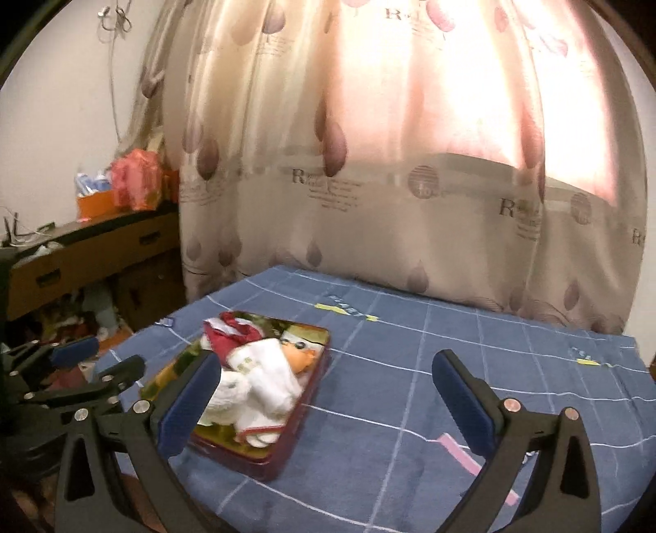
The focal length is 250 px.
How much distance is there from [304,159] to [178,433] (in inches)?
26.56

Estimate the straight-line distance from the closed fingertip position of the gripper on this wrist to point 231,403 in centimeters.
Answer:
13.6

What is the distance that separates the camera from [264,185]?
678 mm

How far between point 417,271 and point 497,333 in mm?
240

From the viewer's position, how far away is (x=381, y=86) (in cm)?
44.4

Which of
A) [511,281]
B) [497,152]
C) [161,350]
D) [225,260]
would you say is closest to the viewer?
[161,350]

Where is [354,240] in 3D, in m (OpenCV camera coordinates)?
(0.068, -0.093, 0.613)

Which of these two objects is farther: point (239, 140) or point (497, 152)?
point (239, 140)

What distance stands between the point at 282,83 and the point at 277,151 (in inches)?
8.39

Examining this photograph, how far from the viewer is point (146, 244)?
0.735 metres

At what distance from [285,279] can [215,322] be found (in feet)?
1.195

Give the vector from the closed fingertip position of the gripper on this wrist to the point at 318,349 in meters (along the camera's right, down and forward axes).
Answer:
(-0.013, 0.063, 0.216)

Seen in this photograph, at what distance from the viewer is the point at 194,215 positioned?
0.694m

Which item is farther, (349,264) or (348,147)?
(349,264)

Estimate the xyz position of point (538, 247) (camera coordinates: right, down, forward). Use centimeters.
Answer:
(49.5, -7.3, 43.6)

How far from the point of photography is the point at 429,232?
538 millimetres

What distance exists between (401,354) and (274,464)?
0.918 ft

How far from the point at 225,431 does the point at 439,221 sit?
0.557 metres

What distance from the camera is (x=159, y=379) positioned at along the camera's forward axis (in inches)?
9.50

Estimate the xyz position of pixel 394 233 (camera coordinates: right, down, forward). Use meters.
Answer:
(0.155, -0.105, 0.560)

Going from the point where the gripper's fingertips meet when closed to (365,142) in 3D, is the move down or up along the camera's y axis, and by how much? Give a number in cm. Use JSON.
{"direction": "up", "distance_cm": 33.5}

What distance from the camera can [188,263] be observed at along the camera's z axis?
748 millimetres

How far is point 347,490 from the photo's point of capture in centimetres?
18.0

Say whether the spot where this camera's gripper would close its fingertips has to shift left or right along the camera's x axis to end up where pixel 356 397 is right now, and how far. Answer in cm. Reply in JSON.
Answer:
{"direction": "right", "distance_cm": 3.8}

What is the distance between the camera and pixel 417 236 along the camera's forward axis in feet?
1.795

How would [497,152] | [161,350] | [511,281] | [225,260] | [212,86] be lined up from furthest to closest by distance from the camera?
[225,260] > [212,86] > [511,281] > [497,152] > [161,350]

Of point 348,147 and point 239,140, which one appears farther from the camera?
point 239,140
